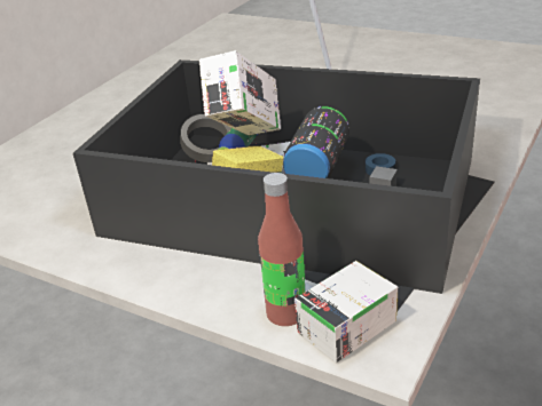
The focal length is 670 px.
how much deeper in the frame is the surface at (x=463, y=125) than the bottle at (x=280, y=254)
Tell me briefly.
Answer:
Just about 0.179 metres.
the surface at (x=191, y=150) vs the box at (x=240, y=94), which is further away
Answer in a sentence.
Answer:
The surface at (x=191, y=150) sits farther back.
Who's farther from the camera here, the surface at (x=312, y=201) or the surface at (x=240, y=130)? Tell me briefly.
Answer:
the surface at (x=240, y=130)
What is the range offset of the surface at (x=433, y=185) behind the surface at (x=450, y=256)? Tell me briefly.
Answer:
Close to 0.169 metres.
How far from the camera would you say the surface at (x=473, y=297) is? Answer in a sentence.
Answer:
It's roughly 2.107 metres from the lens.
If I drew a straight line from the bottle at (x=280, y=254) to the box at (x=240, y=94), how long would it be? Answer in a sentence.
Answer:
I'd say 0.275 metres.
